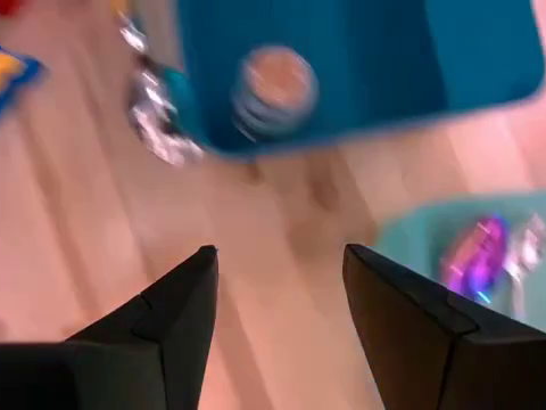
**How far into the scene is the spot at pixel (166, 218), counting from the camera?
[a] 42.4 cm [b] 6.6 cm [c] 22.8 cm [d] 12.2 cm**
[c] 22.8 cm

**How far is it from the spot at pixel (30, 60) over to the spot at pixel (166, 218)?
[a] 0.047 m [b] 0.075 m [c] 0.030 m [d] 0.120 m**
[d] 0.120 m

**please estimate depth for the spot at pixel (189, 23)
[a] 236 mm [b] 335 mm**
[a] 236 mm

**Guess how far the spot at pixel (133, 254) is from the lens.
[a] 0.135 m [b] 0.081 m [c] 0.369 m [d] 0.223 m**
[d] 0.223 m

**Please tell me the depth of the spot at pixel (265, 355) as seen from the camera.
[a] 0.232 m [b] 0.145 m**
[a] 0.232 m

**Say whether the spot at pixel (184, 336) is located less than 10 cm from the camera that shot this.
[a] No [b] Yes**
[b] Yes

